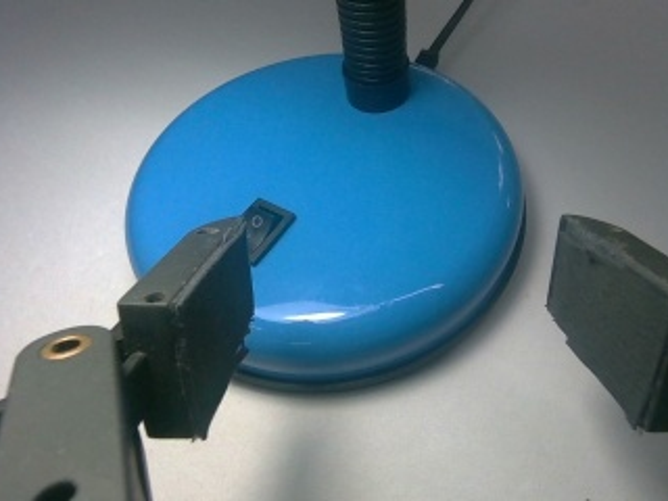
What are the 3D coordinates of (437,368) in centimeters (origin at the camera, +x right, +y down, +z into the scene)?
(3.2, 3.6, 13.6)

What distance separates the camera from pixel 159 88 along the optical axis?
0.762 feet

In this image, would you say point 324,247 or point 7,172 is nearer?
point 324,247

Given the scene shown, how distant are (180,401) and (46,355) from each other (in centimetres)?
2.0

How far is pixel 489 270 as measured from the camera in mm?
132

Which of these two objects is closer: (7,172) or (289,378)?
(289,378)

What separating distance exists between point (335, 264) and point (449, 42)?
153mm

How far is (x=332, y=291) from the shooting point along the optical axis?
0.424 feet

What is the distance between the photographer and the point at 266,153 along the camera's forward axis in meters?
0.16

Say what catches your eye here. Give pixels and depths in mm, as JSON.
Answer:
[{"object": "black switch", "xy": [266, 228], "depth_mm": 141}]

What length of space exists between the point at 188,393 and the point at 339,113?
0.12 metres

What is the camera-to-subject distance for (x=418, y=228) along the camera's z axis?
0.14 meters

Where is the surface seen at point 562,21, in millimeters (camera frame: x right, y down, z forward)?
(118, -118, 224)

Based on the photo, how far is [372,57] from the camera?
151 millimetres

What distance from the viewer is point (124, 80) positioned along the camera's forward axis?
24.0 cm

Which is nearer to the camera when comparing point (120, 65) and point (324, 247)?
point (324, 247)

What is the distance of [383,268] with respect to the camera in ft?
0.43

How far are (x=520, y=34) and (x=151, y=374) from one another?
0.764 ft
